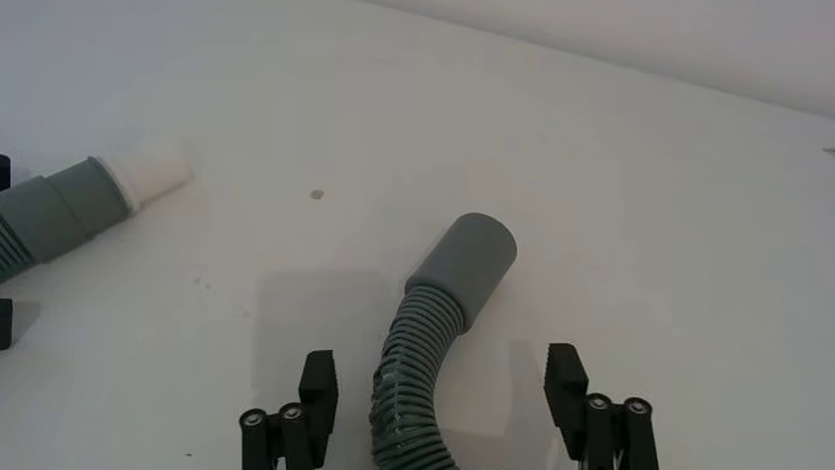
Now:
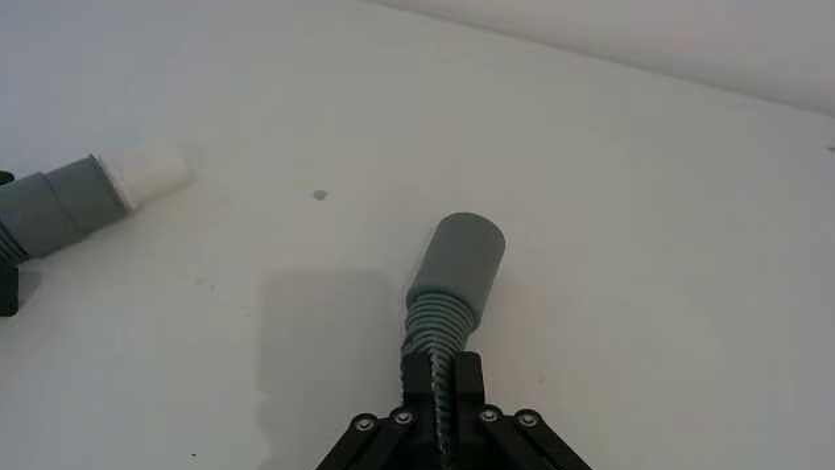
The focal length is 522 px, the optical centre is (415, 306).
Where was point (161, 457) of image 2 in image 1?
[163, 455]
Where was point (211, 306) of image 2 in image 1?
[213, 307]
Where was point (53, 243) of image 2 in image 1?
[57, 244]
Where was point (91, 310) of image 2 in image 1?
[95, 311]
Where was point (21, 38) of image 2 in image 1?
[25, 39]
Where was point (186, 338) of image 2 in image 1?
[188, 339]
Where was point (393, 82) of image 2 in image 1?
[393, 84]
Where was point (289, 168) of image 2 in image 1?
[289, 170]
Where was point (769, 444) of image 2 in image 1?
[762, 444]
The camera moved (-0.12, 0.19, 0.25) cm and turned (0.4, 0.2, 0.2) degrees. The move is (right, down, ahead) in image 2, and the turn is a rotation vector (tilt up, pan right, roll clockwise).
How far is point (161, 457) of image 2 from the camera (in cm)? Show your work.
Match in image 1: (163, 455)
Lens distortion: small
With the camera's turn undone = (163, 455) rotated by (-0.4, -0.2, -0.2) degrees = (161, 460)
Disparity in y = 460 - 457 = 3 px, too small to triangulate
Depth ~ 16.1 cm
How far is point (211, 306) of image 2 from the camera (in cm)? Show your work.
Match in image 1: (213, 307)
Lens distortion: small
With the camera's turn undone = (213, 307) rotated by (-0.4, -0.2, -0.2) degrees = (211, 311)
Disparity in y = 311 - 306 = 5 px, too small to triangulate
Depth ~ 18.2 cm
